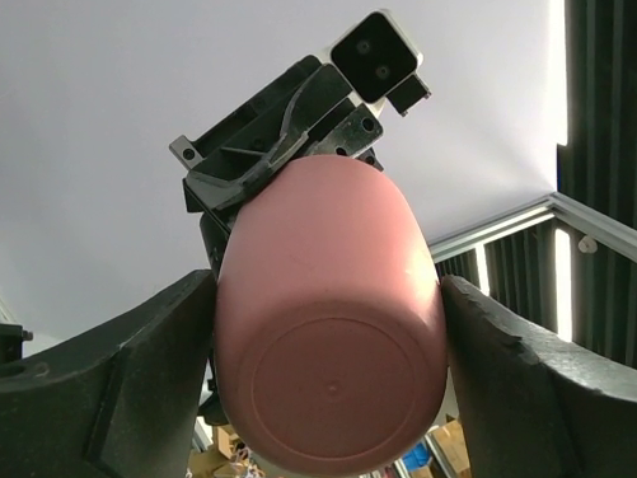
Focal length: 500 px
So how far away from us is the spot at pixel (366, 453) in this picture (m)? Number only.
0.116
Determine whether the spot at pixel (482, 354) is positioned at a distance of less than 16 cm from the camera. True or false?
True.
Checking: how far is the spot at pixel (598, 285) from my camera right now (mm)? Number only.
3046
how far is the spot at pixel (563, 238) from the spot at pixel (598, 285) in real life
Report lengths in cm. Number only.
37.4
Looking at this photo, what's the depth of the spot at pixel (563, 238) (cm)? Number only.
302.9
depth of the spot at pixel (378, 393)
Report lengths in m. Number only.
0.112
